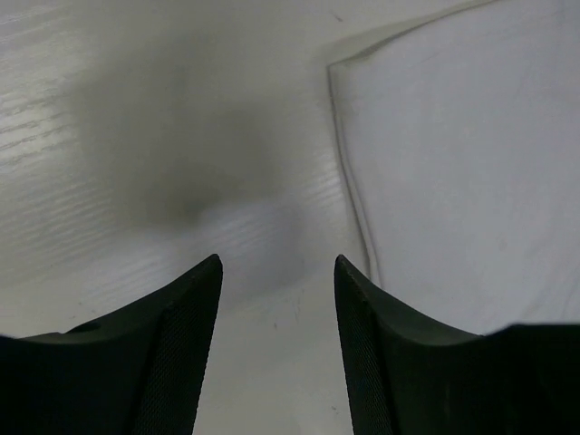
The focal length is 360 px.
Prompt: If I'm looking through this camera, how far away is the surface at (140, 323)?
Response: 7.8cm

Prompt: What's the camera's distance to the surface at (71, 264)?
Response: 15.2cm

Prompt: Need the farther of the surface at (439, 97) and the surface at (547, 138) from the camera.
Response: the surface at (547, 138)

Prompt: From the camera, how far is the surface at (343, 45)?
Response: 15.8cm

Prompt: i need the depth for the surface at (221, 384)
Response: 21.0cm

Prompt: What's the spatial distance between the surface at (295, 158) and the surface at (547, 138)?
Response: 17.6cm

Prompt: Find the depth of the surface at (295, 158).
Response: 17.1cm

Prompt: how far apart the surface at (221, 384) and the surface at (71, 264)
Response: 11.1cm

